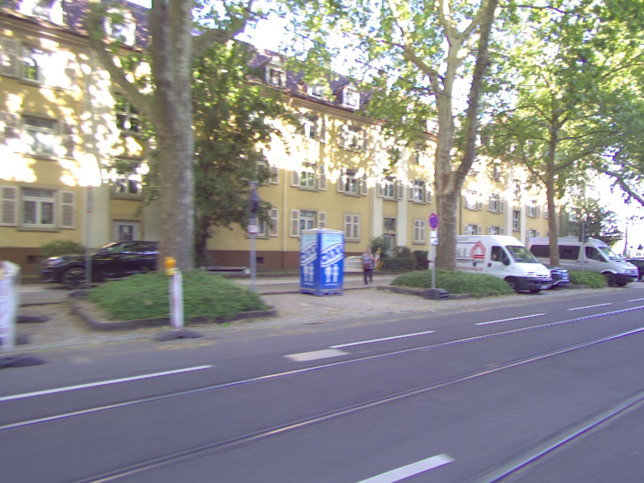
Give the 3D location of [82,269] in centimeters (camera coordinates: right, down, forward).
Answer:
(-766, 88, 1455)

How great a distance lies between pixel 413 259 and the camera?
89.7 ft

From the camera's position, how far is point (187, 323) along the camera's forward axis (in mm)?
9171

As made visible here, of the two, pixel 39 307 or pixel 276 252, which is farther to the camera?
pixel 276 252

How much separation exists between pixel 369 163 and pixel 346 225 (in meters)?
4.67

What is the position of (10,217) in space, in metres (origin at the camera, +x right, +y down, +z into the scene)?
(-12.70, -0.96, 18.73)

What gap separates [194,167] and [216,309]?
10.6 metres

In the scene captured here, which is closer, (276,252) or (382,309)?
(382,309)

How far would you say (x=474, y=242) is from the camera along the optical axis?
18870 mm

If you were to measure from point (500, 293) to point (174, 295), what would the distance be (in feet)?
40.5

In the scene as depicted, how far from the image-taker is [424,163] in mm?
33769

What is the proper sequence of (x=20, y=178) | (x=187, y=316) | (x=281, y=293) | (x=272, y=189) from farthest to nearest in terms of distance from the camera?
1. (x=272, y=189)
2. (x=20, y=178)
3. (x=281, y=293)
4. (x=187, y=316)

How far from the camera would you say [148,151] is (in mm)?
21056

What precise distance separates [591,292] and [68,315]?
18244 mm

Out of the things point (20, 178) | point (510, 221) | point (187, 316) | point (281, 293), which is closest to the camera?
point (187, 316)

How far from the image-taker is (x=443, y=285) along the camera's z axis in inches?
614

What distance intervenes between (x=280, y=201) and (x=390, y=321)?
678 inches

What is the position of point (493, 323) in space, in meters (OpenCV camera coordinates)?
(3.72, 1.71, 9.27)

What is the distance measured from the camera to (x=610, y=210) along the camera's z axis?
4174cm

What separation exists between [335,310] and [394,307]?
6.02 ft

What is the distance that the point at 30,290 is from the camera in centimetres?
1394

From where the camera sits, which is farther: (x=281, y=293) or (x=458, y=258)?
(x=458, y=258)

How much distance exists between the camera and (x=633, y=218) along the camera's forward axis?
43.9 m
